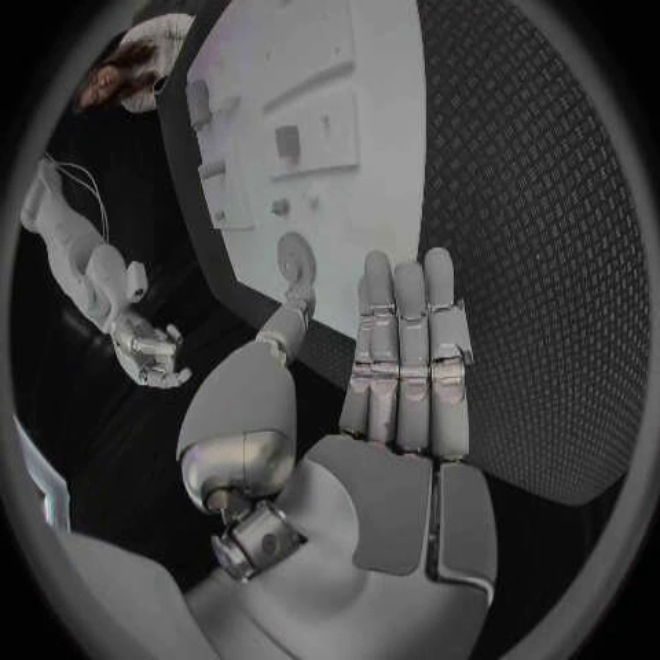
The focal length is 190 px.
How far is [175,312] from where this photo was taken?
87.6 centimetres

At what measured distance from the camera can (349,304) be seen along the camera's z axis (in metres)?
0.215

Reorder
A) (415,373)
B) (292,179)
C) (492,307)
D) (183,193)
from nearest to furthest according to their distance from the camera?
(415,373)
(492,307)
(292,179)
(183,193)

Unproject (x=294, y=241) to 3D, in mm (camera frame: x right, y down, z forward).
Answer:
(-44, -82, 196)

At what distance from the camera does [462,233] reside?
4.39 inches

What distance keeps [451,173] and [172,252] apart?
118.8 cm

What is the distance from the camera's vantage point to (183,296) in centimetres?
89.4

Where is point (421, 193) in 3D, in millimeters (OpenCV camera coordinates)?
(64, -82, 113)

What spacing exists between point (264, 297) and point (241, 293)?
0.105m

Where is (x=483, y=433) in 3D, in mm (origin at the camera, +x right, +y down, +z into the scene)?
(195, 106, 181)

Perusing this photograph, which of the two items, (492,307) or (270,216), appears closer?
(492,307)

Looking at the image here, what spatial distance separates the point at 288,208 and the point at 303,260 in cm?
5.2

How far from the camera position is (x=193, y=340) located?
0.922 meters

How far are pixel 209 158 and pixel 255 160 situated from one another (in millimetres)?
130

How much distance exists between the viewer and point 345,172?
0.136 meters

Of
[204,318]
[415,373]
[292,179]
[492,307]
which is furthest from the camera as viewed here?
[204,318]

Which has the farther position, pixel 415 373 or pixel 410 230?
pixel 410 230

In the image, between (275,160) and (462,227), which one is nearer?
(462,227)

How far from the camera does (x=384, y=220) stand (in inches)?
5.56

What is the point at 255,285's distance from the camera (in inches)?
12.90

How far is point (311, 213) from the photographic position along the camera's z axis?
0.178 metres

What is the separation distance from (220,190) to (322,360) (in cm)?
28.2

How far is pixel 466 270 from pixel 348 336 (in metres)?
0.156
